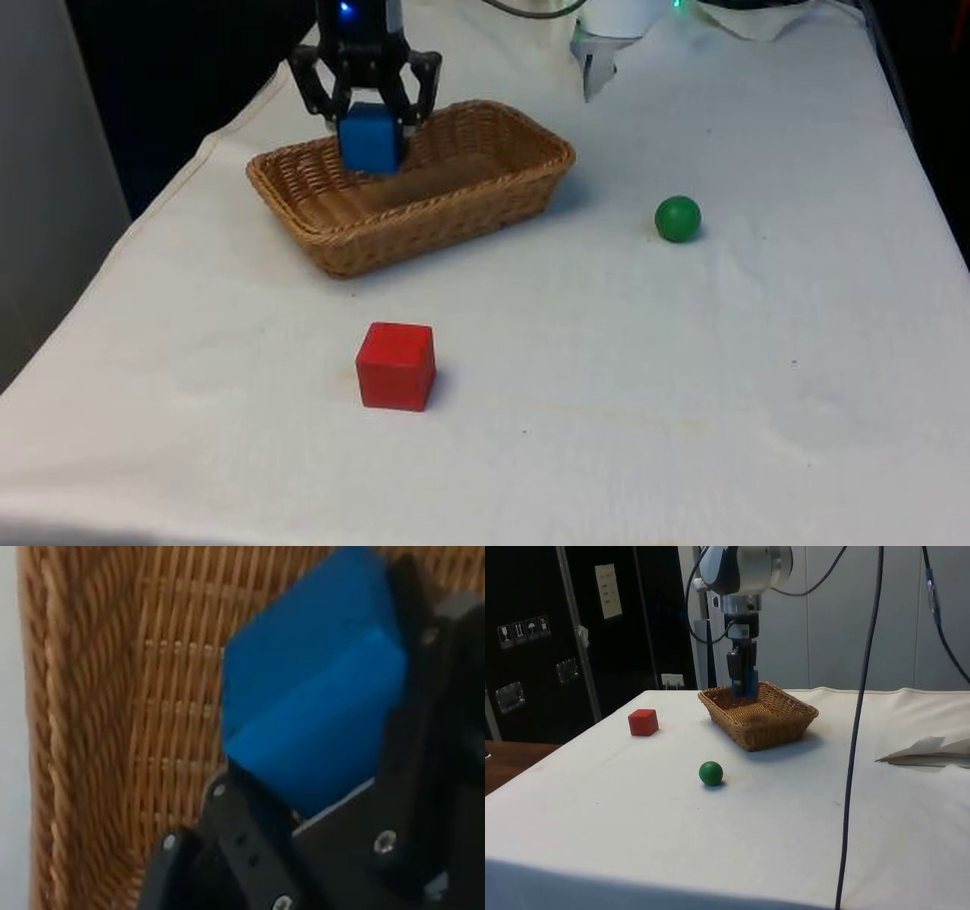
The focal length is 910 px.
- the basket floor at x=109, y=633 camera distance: 12.2 inches
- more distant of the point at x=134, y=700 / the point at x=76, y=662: the point at x=134, y=700
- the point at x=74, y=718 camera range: 11.9 inches
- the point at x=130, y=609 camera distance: 12.7 inches
